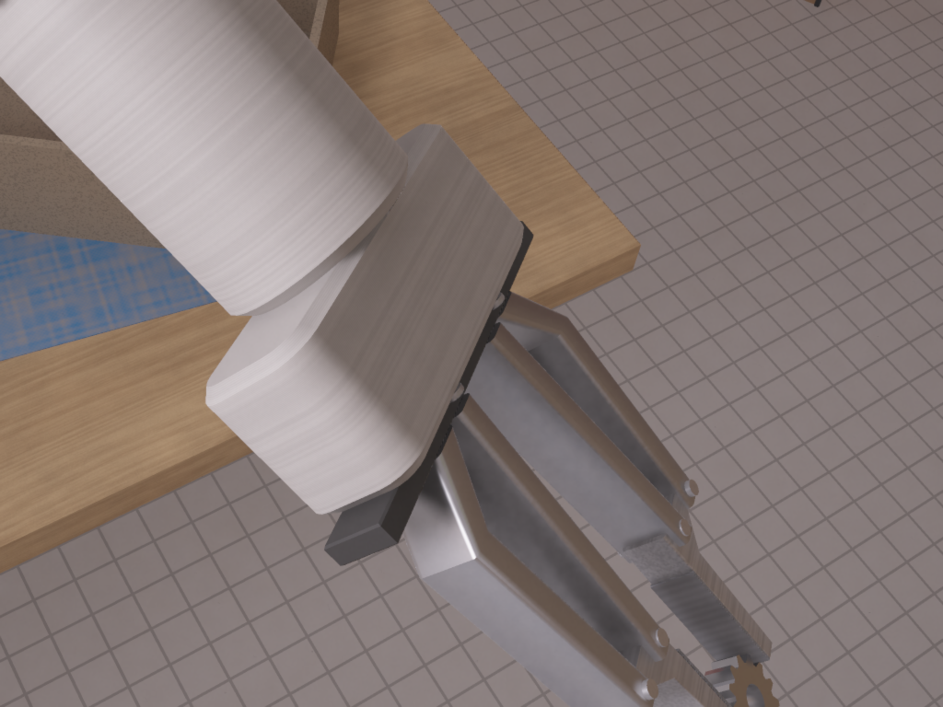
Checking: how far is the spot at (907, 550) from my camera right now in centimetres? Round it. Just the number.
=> 168
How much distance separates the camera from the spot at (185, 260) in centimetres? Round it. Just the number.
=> 26
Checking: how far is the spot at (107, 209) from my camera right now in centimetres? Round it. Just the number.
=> 70
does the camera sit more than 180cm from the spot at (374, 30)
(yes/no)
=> No
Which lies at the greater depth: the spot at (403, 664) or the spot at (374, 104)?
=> spot at (403, 664)
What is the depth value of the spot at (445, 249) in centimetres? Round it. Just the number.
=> 28
